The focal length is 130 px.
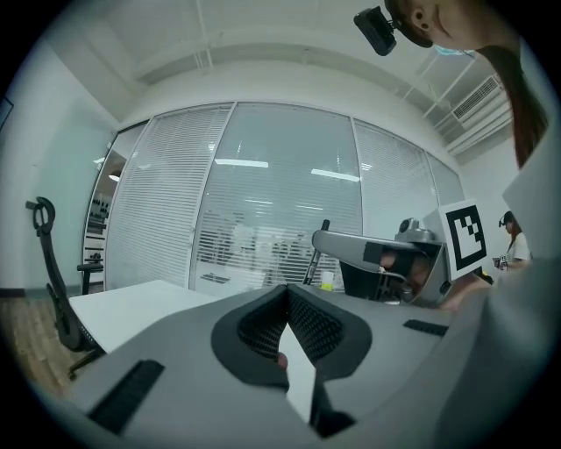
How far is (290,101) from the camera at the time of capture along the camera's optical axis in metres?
0.965

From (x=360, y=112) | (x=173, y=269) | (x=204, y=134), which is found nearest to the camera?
(x=173, y=269)

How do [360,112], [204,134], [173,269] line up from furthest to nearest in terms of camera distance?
[360,112]
[204,134]
[173,269]

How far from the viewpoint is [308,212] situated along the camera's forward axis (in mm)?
799

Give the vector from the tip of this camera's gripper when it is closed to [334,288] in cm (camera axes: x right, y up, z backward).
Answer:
(30.9, -34.2, -60.8)

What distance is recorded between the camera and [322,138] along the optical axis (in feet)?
3.009

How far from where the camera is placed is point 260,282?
71.0cm

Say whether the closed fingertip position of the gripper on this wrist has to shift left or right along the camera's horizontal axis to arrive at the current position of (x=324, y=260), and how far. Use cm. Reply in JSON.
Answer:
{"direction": "right", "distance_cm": 24.8}

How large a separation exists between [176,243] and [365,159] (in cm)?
151.7

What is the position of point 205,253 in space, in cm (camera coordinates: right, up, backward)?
(-45.8, -18.9, -72.0)

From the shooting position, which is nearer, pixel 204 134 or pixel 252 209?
pixel 252 209

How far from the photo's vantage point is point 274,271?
2.382 ft

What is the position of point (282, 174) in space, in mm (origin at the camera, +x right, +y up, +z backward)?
(6, 319, -838)

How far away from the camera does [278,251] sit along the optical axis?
0.748 metres

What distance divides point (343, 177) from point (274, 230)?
605 millimetres

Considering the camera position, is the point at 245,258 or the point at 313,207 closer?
the point at 245,258

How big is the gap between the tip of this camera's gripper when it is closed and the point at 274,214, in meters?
0.685

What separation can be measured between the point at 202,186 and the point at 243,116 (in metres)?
0.710

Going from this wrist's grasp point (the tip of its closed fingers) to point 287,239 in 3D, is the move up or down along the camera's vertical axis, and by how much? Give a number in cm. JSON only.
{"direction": "down", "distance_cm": 4.7}

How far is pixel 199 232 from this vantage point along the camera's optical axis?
736mm

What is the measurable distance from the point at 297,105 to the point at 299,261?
4.317 feet

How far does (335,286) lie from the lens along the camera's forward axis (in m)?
0.723

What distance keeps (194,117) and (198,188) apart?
0.818 m

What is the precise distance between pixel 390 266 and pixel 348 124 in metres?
1.376

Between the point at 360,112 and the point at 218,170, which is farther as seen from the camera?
the point at 360,112

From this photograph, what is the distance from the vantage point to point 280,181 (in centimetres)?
82.7

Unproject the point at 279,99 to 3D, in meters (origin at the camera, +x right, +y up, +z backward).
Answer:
(-0.024, 1.142, -0.963)
